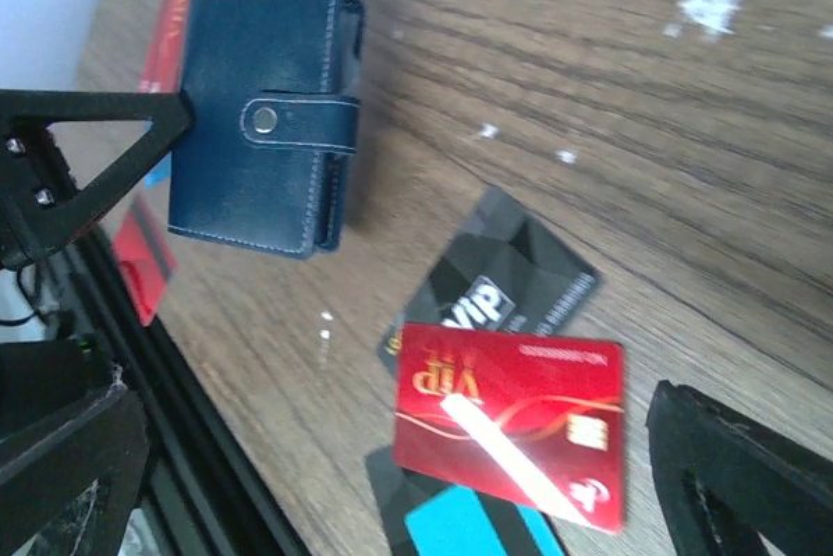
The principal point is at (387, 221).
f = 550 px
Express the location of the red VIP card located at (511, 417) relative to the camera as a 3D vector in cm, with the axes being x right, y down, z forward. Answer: (4.2, 6.5, 18.1)
